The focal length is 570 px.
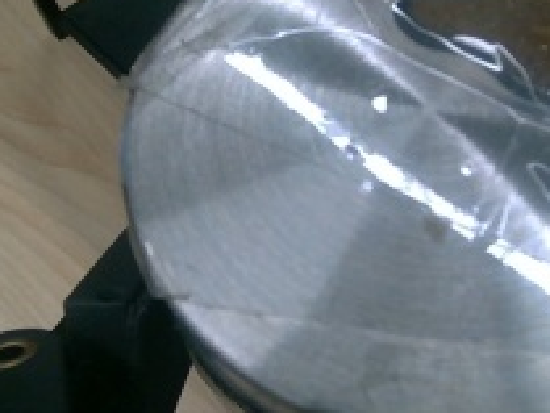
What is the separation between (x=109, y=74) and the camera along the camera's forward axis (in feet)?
1.17

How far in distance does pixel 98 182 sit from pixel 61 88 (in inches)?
2.80

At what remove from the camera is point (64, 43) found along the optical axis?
1.199 feet

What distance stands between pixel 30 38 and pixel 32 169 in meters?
0.10

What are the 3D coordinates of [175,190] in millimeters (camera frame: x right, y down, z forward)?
(-12, -2, 72)

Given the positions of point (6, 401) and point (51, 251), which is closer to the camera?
point (6, 401)

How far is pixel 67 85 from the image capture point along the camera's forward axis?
1.154 ft

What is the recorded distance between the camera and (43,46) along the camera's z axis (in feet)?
1.20

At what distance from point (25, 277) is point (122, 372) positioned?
0.25 metres

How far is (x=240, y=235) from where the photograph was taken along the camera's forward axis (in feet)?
0.23

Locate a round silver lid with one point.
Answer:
(435,185)

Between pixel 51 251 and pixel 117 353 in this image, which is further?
pixel 51 251

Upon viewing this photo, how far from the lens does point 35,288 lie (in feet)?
0.98

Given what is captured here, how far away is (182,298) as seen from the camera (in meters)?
0.07

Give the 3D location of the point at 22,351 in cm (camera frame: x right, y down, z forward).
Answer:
(-3.0, 1.7, 7.2)

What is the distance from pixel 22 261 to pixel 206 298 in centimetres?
26.8

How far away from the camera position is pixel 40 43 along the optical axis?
1.199 ft

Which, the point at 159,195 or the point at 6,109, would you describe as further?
the point at 6,109
